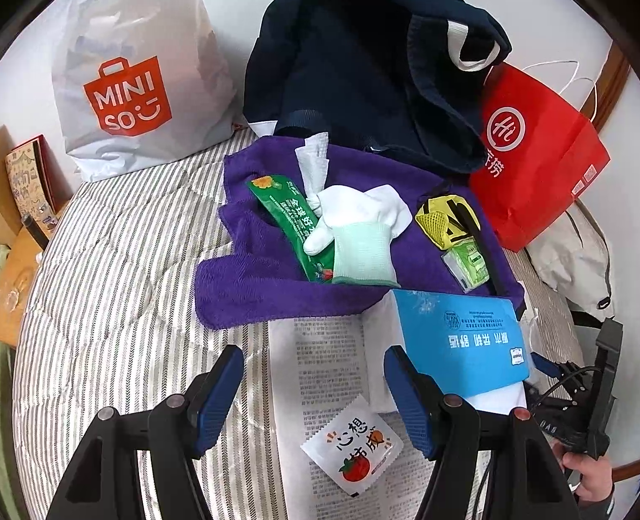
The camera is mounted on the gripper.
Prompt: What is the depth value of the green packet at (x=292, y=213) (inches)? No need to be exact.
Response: 9 inches

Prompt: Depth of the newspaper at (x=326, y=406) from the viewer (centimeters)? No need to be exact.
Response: 17 centimeters

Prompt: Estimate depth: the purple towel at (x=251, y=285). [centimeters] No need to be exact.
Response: 17 centimeters

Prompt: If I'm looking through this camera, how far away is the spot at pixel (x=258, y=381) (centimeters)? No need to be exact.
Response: 17 centimeters

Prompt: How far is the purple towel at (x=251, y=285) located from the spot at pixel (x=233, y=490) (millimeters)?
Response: 152 millimeters

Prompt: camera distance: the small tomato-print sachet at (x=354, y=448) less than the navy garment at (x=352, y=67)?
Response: Yes

